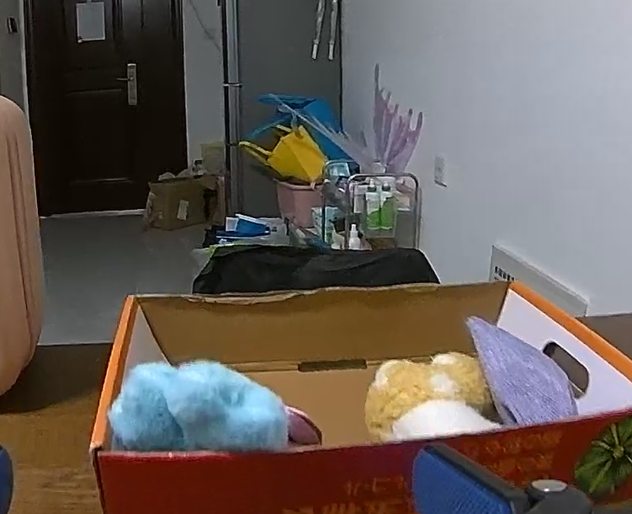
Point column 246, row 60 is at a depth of 286cm.
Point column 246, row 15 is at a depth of 280cm.
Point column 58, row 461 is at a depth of 37cm.
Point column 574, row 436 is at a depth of 31cm.
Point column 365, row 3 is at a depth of 252cm.
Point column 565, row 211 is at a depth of 126cm.
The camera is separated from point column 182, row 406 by 27cm.
